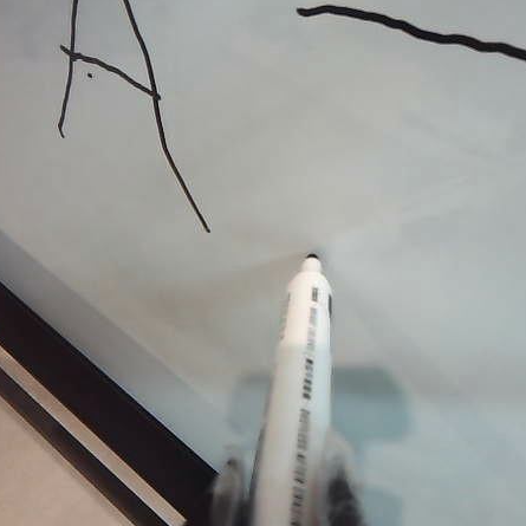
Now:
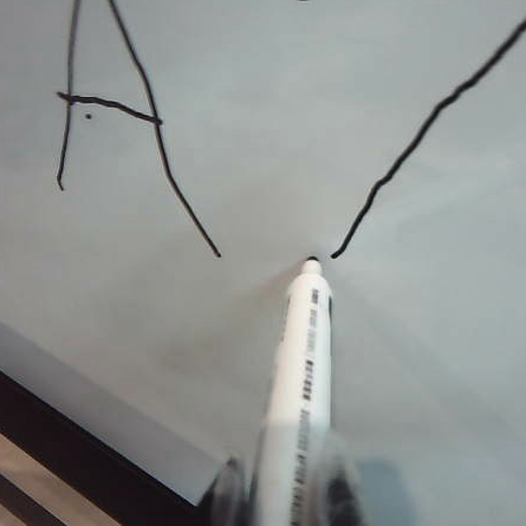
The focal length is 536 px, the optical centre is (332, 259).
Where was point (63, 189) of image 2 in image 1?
[63, 136]
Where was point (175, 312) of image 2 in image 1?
[165, 269]
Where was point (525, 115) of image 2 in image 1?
[504, 174]
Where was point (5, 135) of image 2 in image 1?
[8, 73]
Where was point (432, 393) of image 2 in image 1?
[393, 389]
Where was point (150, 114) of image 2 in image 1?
[149, 87]
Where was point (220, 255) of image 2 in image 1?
[209, 230]
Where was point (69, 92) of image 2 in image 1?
[71, 48]
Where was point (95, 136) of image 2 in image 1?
[95, 95]
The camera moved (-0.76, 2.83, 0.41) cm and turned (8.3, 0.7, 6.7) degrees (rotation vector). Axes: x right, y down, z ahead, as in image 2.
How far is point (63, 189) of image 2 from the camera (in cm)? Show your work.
In image 1: (63, 136)
Lens distortion: small
With the camera's turn undone = (63, 136) rotated by (-8.3, -0.7, -6.7) degrees = (52, 247)
Disparity in y = 247 - 189 = 58 px
Pixels from centre = 247 - 259 = -12 px
Depth = (focal length * move down - pixels from centre * move ahead) / disparity = (536 * 2.83 - (-12) * 0.41) / 58 = (1516.88 - (-4.92)) / 58 = 1521.8 / 58 = 26.2 cm
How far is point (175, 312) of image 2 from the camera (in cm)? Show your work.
In image 1: (165, 269)
Lens distortion: small
With the camera's turn undone = (165, 269) rotated by (-8.3, -0.7, -6.7) degrees = (162, 368)
Disparity in y = 368 - 312 = 56 px
Pixels from centre = 368 - 259 = 109 px
Depth = (focal length * move down - pixels from centre * move ahead) / disparity = (536 * 2.83 - 109 * 0.41) / 56 = (1516.88 - 44.69) / 56 = 1472.19 / 56 = 26.3 cm
